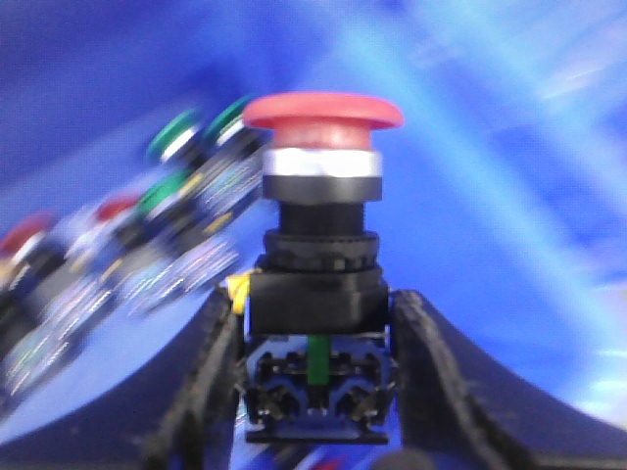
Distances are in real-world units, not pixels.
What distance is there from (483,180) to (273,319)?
13.9cm

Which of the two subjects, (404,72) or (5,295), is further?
(5,295)

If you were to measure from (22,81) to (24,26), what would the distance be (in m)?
0.038

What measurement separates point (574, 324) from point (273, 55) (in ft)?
0.698

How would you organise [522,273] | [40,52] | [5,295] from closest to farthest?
1. [522,273]
2. [40,52]
3. [5,295]

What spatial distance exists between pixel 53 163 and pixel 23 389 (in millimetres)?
156

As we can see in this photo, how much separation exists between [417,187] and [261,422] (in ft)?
0.506

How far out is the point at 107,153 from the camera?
14.39 inches

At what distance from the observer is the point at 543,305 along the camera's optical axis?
209 millimetres

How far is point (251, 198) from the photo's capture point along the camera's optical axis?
1.125ft

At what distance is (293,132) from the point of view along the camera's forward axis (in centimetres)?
10.7

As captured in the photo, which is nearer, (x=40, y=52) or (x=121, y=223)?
(x=40, y=52)

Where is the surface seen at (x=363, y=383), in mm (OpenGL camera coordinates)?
(11, -36, -105)

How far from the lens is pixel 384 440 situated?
0.357 feet

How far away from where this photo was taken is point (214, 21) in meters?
0.332

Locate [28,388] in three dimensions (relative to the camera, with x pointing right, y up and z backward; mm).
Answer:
(-176, -107, -300)

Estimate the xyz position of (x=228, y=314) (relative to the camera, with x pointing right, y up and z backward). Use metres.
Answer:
(-0.017, -0.020, -0.097)

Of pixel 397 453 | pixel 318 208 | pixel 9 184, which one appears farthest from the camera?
pixel 9 184

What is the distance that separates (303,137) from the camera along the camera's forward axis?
0.348 ft

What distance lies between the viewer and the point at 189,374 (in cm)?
7.4

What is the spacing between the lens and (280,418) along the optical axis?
106 mm
